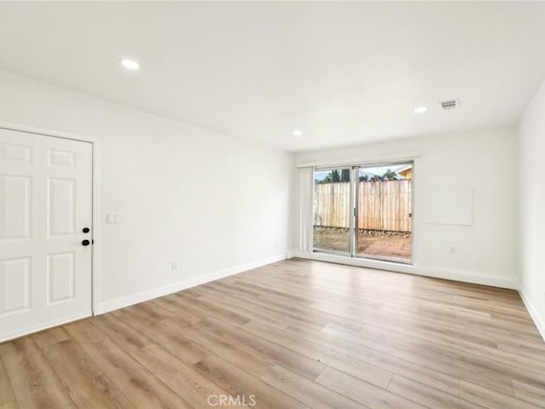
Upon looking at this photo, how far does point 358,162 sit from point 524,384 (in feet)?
13.7

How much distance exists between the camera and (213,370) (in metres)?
2.05

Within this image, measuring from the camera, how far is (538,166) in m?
2.64

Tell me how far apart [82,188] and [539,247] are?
5.11 m

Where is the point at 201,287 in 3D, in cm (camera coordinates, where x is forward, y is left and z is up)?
(405, 112, -131)

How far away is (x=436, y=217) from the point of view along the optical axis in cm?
447

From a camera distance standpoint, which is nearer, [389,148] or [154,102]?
[154,102]

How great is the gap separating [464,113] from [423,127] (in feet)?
2.14

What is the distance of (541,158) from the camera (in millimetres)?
2533

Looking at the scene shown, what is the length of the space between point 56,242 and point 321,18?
3365 mm

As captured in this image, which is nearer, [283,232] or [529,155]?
[529,155]

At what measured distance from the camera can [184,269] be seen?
4.02 meters

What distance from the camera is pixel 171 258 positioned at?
3.85 meters

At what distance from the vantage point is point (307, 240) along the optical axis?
609 centimetres

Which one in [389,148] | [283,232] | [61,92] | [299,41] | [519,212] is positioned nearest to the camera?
[299,41]

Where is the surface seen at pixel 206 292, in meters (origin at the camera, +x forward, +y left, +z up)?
(3.83, 0.98, -1.31)

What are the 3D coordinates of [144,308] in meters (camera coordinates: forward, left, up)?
(3.27, 1.62, -1.32)

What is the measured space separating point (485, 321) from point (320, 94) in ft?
10.4

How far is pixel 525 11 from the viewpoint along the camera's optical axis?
1575 millimetres

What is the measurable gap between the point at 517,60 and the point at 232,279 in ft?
14.5

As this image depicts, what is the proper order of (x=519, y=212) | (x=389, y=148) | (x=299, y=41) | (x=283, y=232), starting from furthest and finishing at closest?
(x=283, y=232)
(x=389, y=148)
(x=519, y=212)
(x=299, y=41)

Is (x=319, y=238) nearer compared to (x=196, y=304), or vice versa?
(x=196, y=304)

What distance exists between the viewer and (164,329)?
107 inches
